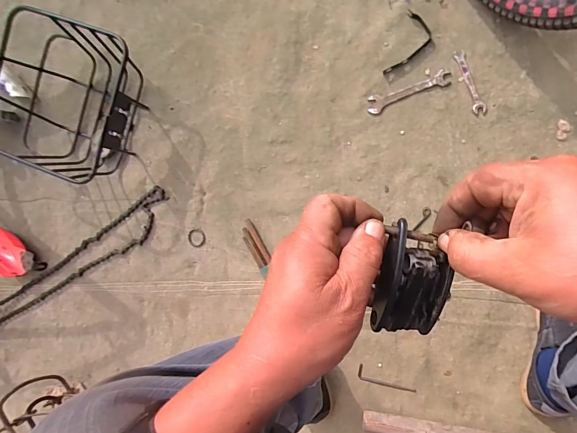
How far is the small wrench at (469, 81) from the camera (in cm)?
63.9
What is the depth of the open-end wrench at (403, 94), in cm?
65.4
